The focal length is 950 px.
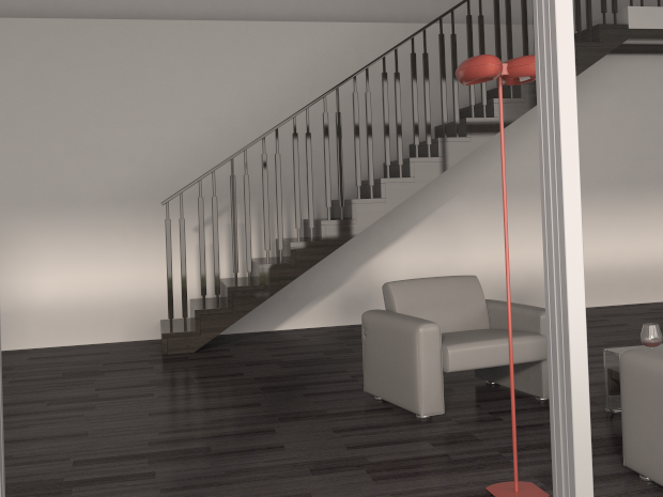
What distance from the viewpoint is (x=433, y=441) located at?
4825 mm

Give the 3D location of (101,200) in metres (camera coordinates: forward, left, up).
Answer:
(8.96, 2.12, 0.45)

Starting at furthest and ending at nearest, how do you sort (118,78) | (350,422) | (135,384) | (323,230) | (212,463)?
(118,78), (323,230), (135,384), (350,422), (212,463)

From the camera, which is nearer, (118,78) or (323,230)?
(323,230)

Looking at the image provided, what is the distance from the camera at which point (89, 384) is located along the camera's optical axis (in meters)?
6.96

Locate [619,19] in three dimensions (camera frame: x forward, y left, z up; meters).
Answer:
(8.96, -2.82, 2.24)

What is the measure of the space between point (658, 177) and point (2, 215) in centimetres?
661

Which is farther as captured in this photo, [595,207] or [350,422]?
[595,207]

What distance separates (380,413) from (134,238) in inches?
166

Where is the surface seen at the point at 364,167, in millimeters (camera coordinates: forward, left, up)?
(9398, -325, 808)

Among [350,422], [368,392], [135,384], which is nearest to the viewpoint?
[350,422]

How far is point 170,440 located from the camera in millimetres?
5173

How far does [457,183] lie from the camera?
959cm

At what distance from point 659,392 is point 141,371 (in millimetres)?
4565

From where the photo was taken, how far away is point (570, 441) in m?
2.68

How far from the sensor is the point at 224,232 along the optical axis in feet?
30.1

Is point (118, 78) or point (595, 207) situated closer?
point (118, 78)

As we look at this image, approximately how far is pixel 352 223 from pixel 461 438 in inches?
148

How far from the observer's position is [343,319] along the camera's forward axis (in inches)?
371

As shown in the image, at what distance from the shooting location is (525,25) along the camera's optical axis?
8616mm

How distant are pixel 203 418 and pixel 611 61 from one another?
635 centimetres

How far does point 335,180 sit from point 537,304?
8.17 ft

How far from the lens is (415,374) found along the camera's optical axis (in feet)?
17.3
